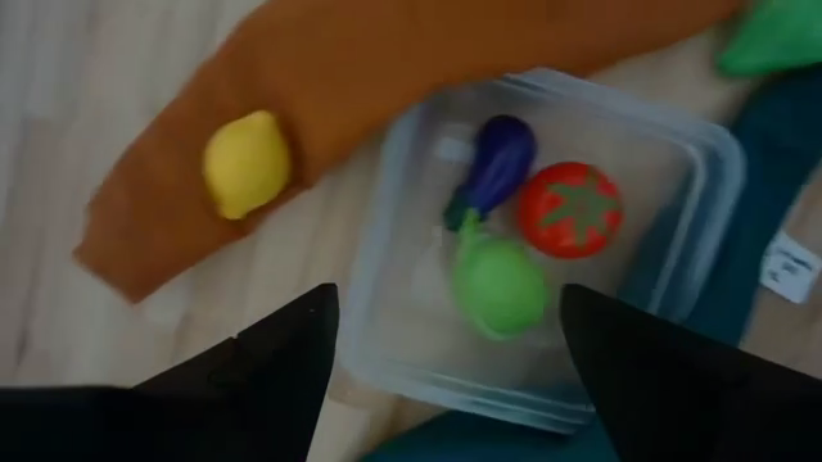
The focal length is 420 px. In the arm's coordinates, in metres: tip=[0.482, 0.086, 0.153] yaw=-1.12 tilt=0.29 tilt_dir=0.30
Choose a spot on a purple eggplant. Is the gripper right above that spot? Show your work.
Purple eggplant: at (491, 164)
Where the gripper would land: (419, 248)
Offset right in the picture ≈ 0.038 m
Offset up in the picture ≈ 0.049 m
Picture right, in the arm's axes = (cos(yaw), sin(yaw)) = (cos(-1.12), sin(-1.12)) = (0.436, -0.900)
Picture up, in the arm's axes = (-sin(yaw), cos(yaw)) = (0.900, 0.436)
Move = offset right × picture right + offset up × picture up = 0.038 × (0.436, -0.900) + 0.049 × (0.900, 0.436) = (0.061, -0.013) m
New position = tip + move = (0.482, 0.086) + (0.061, -0.013) = (0.543, 0.073) m
Distance to move = √(0.061² + (-0.013)²) = 0.062 m
Lined up (within 0.02 m)? 0.062 ≥ 0.02, so no
